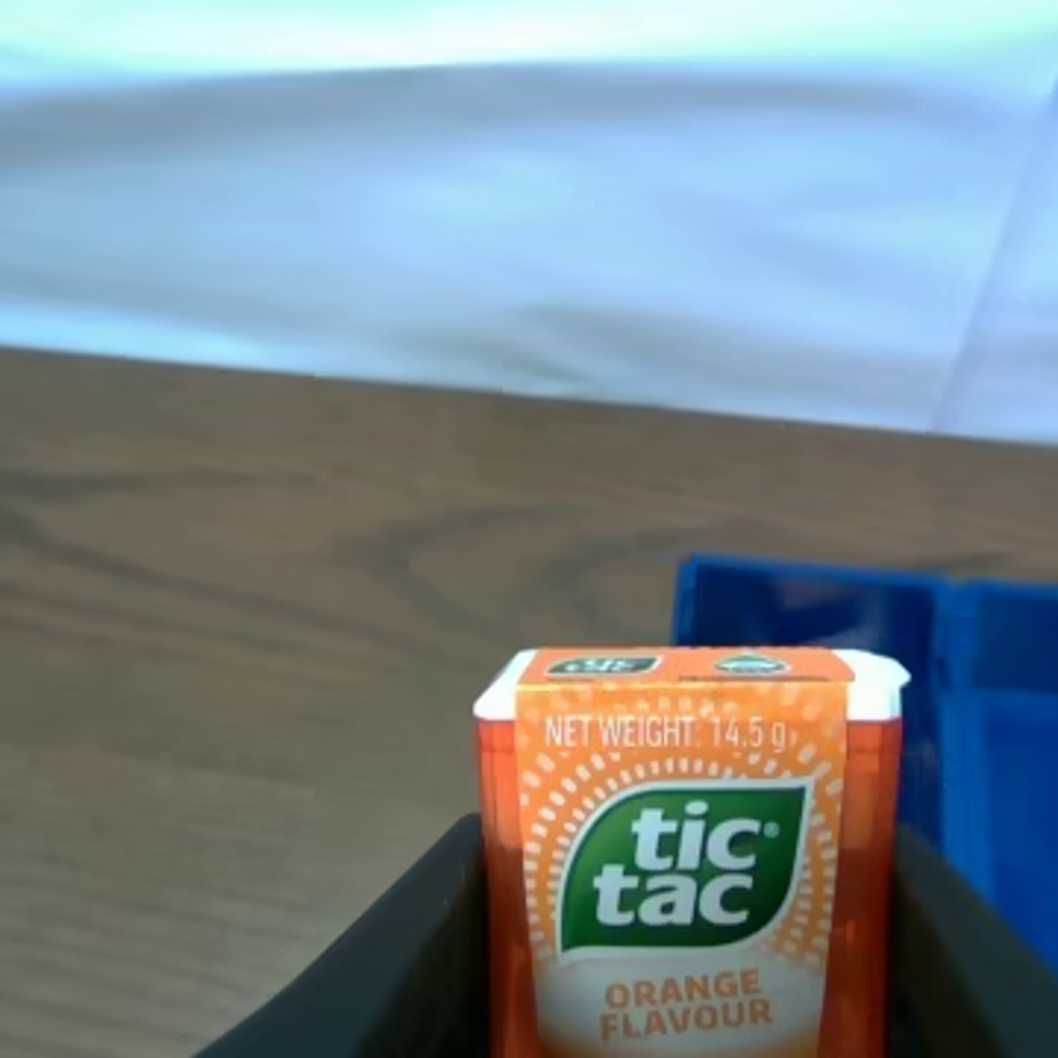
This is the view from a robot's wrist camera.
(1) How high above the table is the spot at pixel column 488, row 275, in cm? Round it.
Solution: 9
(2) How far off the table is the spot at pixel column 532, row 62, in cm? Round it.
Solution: 19
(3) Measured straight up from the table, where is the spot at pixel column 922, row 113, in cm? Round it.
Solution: 19
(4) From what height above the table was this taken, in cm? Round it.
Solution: 39
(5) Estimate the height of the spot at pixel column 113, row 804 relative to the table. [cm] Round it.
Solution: 0
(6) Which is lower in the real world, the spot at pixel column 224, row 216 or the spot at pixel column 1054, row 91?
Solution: spot at pixel column 224, row 216
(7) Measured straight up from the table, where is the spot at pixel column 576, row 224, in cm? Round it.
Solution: 12
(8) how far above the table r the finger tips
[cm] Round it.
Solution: 29
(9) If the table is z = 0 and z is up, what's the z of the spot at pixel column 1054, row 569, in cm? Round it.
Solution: 0
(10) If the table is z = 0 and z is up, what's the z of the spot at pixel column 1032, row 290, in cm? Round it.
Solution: 12
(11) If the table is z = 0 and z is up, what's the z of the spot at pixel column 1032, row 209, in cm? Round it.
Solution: 16
